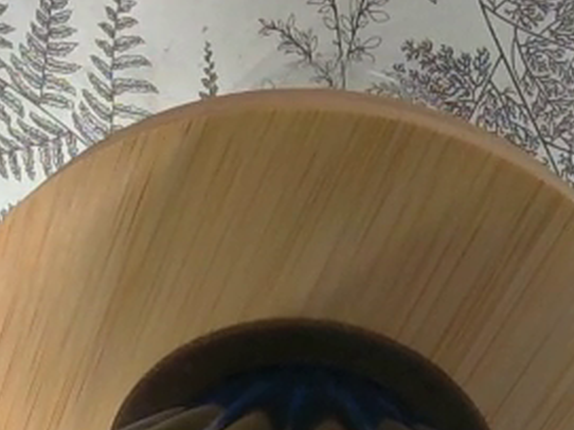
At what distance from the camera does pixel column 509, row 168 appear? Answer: Looks like 0.106 meters.
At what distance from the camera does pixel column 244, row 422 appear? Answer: Looks like 0.098 meters.
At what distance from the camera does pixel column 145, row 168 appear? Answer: Looks like 0.110 meters.
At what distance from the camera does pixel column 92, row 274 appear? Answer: Looks like 0.116 meters.
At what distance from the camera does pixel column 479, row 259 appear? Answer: Looks like 0.110 meters.
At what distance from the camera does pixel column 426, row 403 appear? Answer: Looks like 0.116 meters.
